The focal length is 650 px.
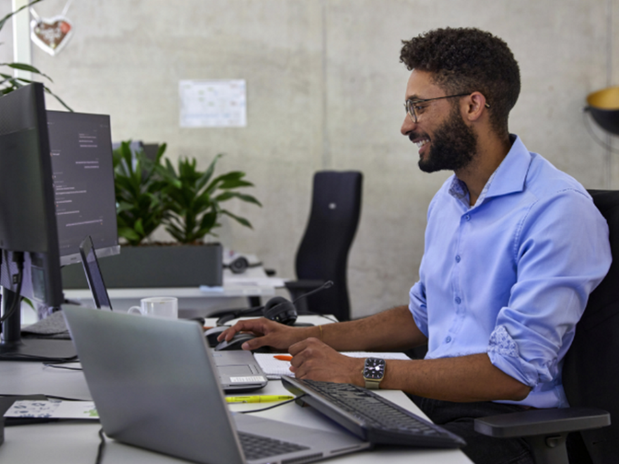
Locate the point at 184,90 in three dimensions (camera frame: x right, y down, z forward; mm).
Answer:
(-867, -978, 4513)

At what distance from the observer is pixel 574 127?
4.71 metres

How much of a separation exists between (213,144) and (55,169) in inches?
125

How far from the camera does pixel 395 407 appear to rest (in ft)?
3.24

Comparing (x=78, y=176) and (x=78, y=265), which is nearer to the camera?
(x=78, y=176)

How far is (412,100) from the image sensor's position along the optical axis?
148cm

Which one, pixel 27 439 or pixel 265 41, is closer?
pixel 27 439

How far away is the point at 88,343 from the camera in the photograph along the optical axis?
87cm

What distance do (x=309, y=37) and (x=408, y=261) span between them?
68.6 inches

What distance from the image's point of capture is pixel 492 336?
3.90 feet

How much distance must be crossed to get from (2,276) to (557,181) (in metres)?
1.04

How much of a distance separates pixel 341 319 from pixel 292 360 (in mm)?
1905

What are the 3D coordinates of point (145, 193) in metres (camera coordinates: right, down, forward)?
(-0.65, -0.15, 2.57)

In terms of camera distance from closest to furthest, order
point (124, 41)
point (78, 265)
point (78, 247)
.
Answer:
point (78, 247), point (78, 265), point (124, 41)

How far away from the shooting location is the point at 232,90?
14.9ft

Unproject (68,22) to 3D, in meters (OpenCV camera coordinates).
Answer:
(-1.61, -1.40, 4.33)

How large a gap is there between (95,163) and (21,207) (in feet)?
2.26

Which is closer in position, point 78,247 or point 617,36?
point 78,247

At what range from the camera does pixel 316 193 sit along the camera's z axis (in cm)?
363

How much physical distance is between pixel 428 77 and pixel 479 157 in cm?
21

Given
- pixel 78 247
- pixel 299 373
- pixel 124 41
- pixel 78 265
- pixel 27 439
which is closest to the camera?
pixel 27 439

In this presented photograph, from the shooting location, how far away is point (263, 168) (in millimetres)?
4613

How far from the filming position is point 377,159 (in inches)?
184
